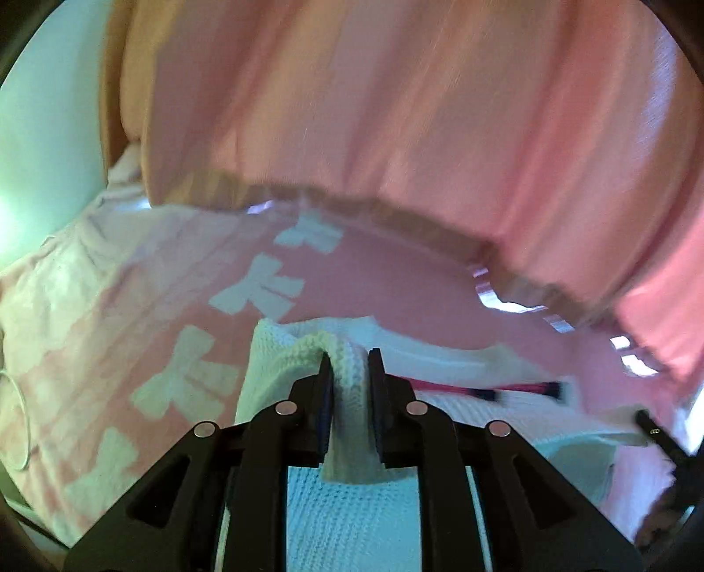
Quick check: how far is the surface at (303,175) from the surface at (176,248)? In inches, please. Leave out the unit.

8.7

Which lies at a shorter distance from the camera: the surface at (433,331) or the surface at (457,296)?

surface at (433,331)

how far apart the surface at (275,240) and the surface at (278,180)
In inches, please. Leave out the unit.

3.8

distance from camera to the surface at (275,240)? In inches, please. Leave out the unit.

16.2

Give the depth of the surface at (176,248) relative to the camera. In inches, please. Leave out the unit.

13.3

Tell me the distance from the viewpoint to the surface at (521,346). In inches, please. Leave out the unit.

15.7

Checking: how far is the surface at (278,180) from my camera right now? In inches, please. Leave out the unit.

15.4

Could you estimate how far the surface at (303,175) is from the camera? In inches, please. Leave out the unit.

15.2

